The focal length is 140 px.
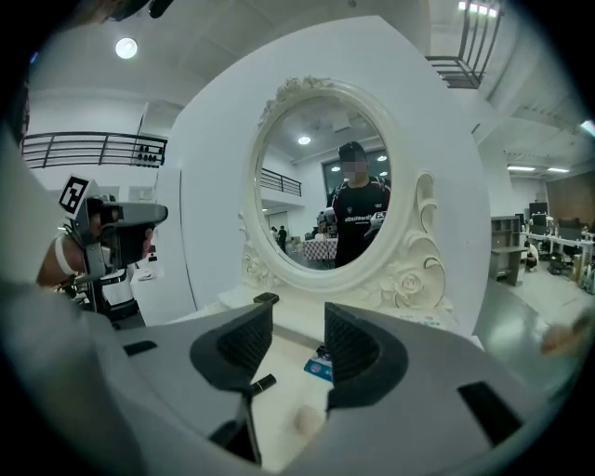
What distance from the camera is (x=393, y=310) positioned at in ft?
0.784

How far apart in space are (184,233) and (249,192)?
1.182 meters

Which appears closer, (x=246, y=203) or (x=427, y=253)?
(x=427, y=253)

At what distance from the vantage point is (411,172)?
0.225 m

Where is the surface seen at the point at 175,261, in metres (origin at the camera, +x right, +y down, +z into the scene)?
(-1.278, 0.265, 1.192)

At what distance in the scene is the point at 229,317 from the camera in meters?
0.076

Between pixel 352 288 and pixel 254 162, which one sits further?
pixel 254 162

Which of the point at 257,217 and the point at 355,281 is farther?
the point at 257,217

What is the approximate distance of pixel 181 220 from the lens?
4.058ft

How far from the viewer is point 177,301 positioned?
1155 millimetres

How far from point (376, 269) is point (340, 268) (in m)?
0.088

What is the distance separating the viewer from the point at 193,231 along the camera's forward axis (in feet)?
3.326

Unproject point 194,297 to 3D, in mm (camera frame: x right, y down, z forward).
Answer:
(-1111, 670, 1260)

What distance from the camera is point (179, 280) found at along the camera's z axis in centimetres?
121.2

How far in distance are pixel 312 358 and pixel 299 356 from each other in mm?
35

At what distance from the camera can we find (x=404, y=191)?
24.1 cm
